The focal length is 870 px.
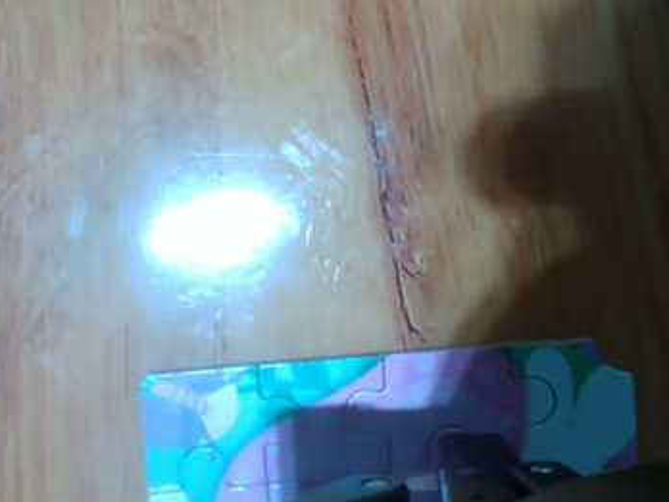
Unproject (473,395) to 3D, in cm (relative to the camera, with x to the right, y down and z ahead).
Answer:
(3.4, 3.6, 21.5)

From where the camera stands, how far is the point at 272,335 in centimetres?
21.6

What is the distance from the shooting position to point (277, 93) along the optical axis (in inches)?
8.42

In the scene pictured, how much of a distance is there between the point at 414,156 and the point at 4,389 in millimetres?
118

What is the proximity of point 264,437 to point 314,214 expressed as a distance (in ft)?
0.19

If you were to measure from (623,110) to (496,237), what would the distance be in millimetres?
43

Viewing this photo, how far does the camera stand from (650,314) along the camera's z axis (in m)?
0.21

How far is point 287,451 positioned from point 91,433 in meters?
0.05

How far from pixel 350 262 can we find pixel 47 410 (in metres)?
0.09

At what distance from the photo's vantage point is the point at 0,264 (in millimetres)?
217

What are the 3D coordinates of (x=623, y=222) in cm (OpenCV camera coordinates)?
(7.1, -0.7, 21.4)

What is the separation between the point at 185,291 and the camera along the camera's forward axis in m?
0.22

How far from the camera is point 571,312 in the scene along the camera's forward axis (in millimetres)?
215

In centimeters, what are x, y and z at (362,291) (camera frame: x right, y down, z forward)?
(0.7, 1.0, 21.6)

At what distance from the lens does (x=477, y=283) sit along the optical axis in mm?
215

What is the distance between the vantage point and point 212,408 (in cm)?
21.6

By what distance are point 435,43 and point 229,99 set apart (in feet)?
0.17

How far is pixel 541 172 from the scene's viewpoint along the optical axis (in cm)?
21.4
